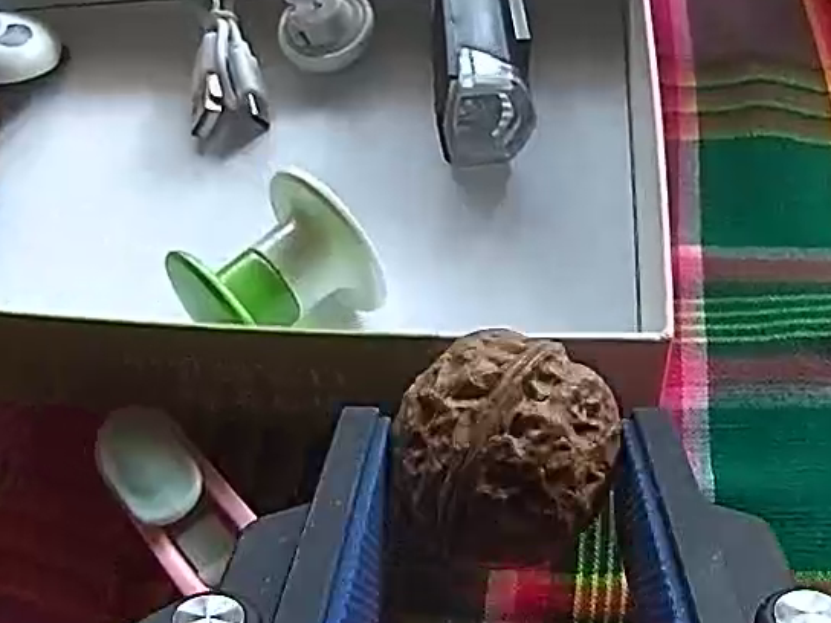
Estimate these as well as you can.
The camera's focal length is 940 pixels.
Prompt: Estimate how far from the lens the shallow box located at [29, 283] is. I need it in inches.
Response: 8.0 in.

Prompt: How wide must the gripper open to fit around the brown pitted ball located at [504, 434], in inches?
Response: 1.0 in.

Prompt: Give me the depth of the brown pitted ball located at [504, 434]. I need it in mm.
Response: 108 mm.

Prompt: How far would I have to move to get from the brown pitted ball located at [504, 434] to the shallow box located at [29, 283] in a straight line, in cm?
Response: 14.8 cm.

